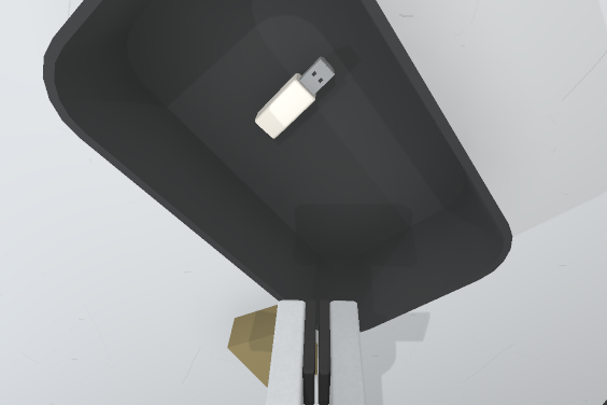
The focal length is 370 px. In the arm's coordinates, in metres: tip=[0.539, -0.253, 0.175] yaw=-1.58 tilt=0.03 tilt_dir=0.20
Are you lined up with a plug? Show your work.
Plug: pixel (294, 98)
Where the gripper would land: (320, 144)
Gap right in the image: about -0.011 m
Gap up in the image: about 0.026 m
Image right, in the arm's axes = (cos(yaw), sin(yaw)) = (cos(-1.58), sin(-1.58)) = (-0.009, -1.000)
Image up, in the arm's axes = (-sin(yaw), cos(yaw)) = (1.000, -0.009)
Move = gap right * image right + gap up * image up = -0.011 * (-0.009, -1.000) + 0.026 * (1.000, -0.009) = (0.026, 0.011) m
Target = tip + move = (0.539, -0.253) + (0.026, 0.011) = (0.565, -0.242) m
Distance to move = sqrt(0.026^2 + 0.011^2) = 0.028 m
Lined up (within 0.02 m)? 0.028 >= 0.02, so no
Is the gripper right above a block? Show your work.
Block: pixel (256, 341)
Where the gripper would land: (320, 144)
Gap right in the image: about -0.037 m
Gap up in the image: about -0.123 m
Image right, in the arm's axes = (cos(yaw), sin(yaw)) = (cos(-1.58), sin(-1.58)) = (-0.009, -1.000)
Image up, in the arm's axes = (-sin(yaw), cos(yaw)) = (1.000, -0.009)
Move = gap right * image right + gap up * image up = -0.037 * (-0.009, -1.000) + (-0.123) * (1.000, -0.009) = (-0.123, 0.038) m
Target = tip + move = (0.539, -0.253) + (-0.123, 0.038) = (0.416, -0.215) m
Distance to move = sqrt((-0.123)^2 + 0.038^2) = 0.129 m
Lined up (within 0.02 m)? 0.129 >= 0.02, so no
